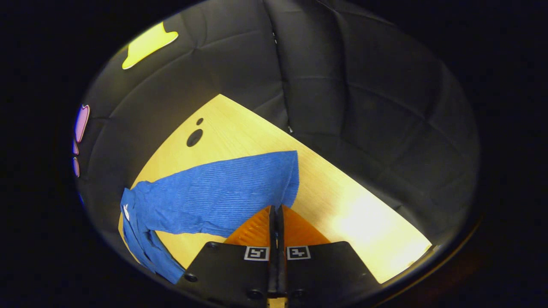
the table at (343, 205) z distance from camera = 13.5 cm
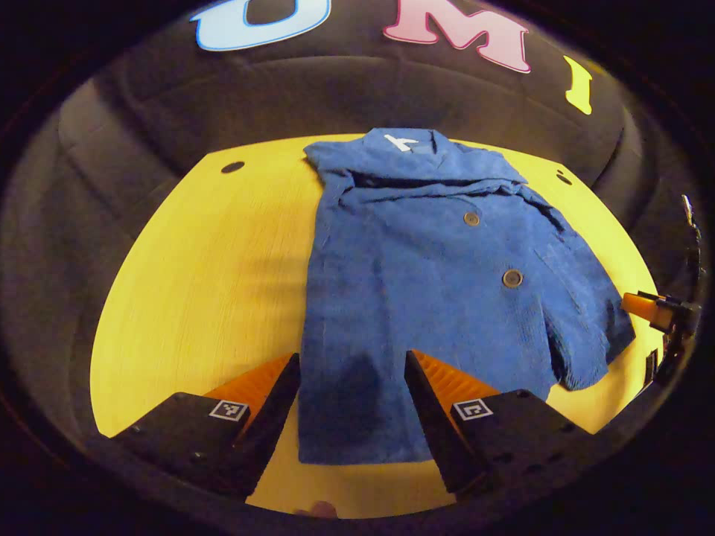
the wooden worktop at (209, 283) z distance from camera = 24.3 cm
